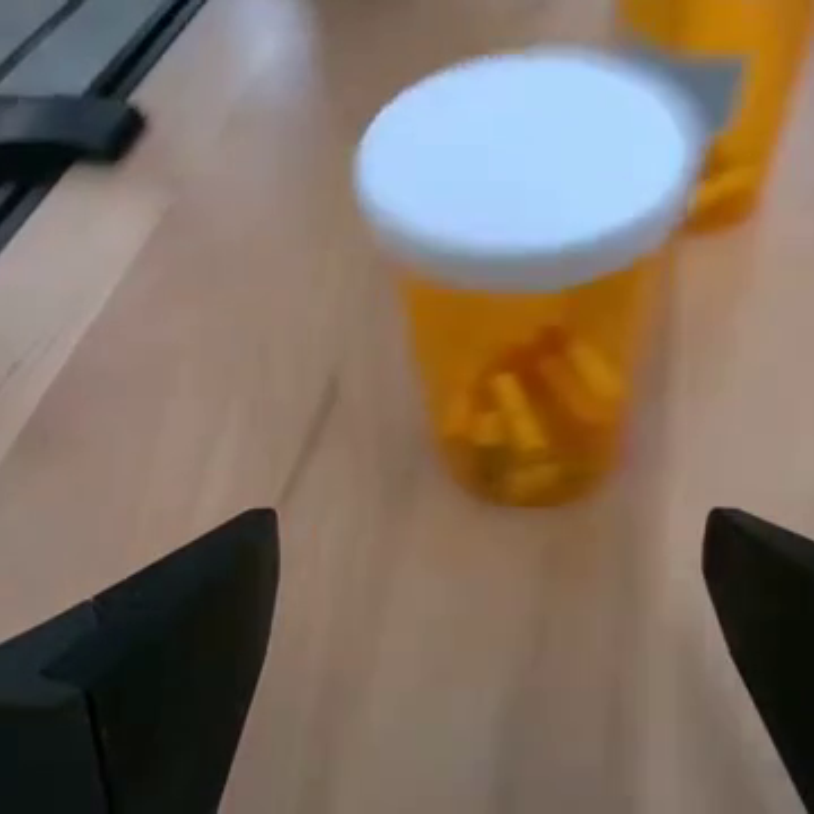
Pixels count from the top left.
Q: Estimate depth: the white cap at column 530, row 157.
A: That's 9.6 cm.
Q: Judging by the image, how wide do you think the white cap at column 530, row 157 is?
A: Approximately 4.4 cm.
